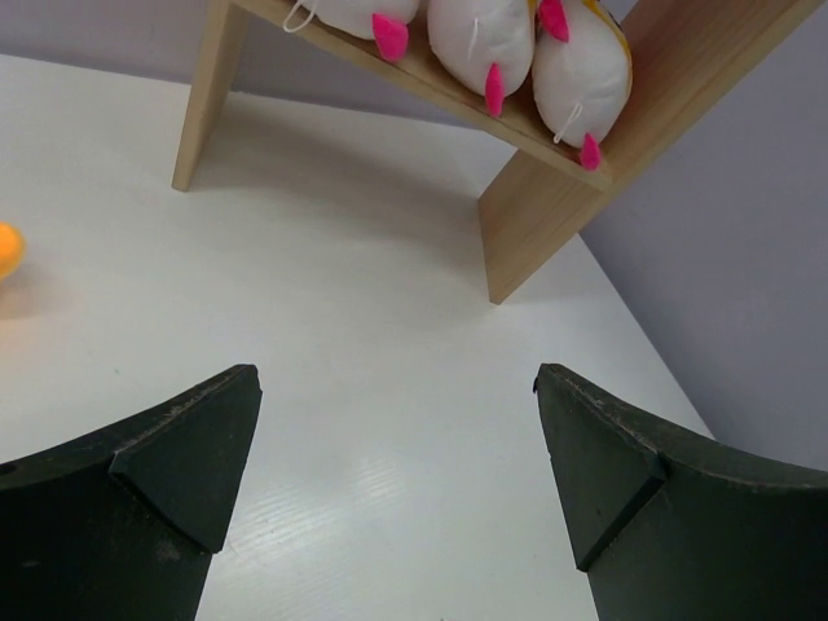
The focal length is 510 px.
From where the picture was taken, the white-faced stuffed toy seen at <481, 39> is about 0.38 m away.
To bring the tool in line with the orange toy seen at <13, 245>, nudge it left.
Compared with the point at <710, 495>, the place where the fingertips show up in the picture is higher.
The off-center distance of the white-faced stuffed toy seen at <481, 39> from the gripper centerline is 0.06 m right.
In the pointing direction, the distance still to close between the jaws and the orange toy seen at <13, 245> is 0.16 m.
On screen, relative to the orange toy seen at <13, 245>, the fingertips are lower.
